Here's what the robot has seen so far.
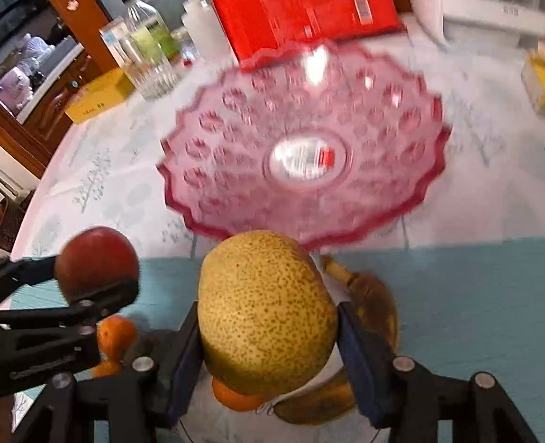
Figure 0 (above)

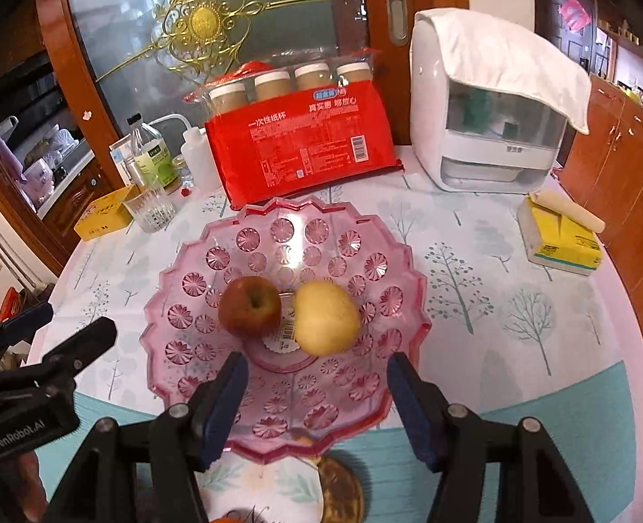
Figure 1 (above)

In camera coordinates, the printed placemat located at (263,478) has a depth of 18.9cm.
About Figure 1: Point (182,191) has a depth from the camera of 49.2cm.
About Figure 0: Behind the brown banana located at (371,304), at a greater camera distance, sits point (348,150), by 9.9cm.
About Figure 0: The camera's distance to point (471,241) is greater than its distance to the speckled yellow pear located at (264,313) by 12.8cm.
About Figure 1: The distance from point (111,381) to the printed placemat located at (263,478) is 24.6cm.
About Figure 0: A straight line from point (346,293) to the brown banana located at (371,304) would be 3.5cm long.
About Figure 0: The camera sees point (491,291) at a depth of 19.3cm.
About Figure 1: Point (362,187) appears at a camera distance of 43.4cm.
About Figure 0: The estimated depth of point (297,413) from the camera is 17.5cm.
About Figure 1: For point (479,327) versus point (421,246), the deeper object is point (421,246).
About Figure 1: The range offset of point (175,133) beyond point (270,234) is 15.1cm.
